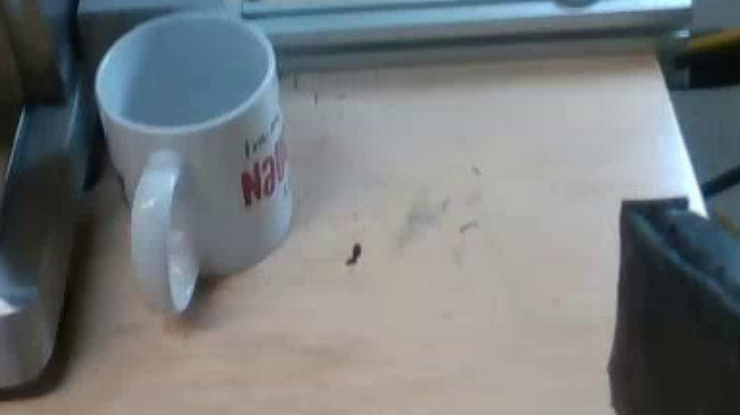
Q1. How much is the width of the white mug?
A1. Roughly 7.5 cm

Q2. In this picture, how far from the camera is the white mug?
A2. Roughly 56.9 cm

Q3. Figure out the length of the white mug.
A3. Roughly 12.5 cm

